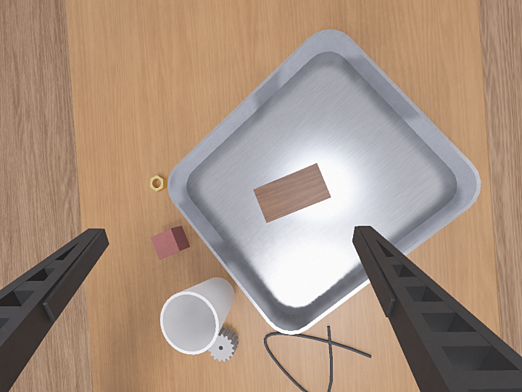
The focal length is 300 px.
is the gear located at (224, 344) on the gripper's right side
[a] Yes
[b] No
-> b
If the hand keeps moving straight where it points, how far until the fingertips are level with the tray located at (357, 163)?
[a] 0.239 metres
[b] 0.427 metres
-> a
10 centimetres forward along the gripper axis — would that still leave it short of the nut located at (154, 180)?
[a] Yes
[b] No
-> a
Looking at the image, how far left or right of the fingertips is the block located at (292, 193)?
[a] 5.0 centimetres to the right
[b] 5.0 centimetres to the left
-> a
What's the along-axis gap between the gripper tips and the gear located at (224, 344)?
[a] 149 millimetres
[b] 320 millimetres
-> a
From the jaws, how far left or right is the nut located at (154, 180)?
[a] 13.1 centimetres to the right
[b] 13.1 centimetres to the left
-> b
